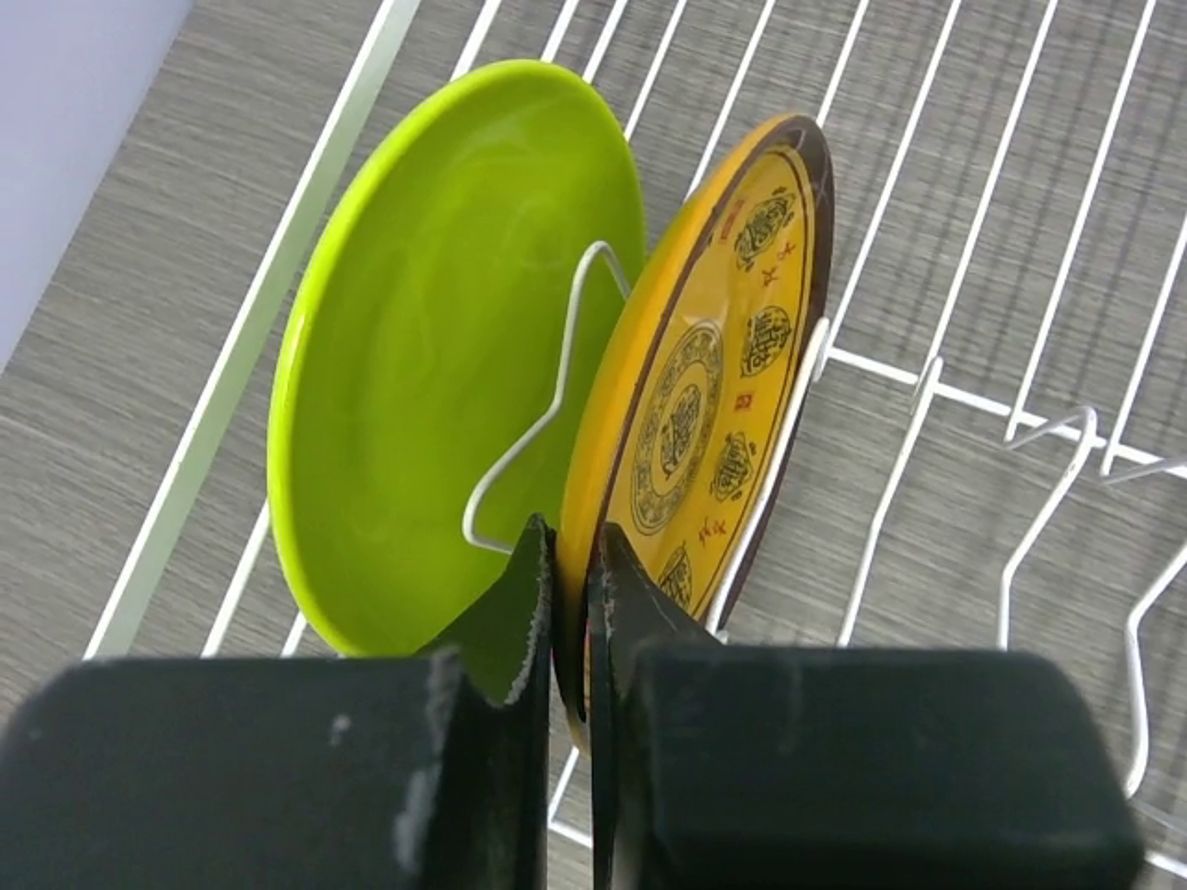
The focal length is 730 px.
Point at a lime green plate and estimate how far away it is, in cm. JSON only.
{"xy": [427, 323], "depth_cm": 15.4}
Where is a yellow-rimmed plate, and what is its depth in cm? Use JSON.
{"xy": [687, 408], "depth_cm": 18.2}
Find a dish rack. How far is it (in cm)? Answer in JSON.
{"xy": [1098, 453], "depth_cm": 24.1}
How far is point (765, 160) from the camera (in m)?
0.154
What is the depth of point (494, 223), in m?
0.162
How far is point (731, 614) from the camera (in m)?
0.246
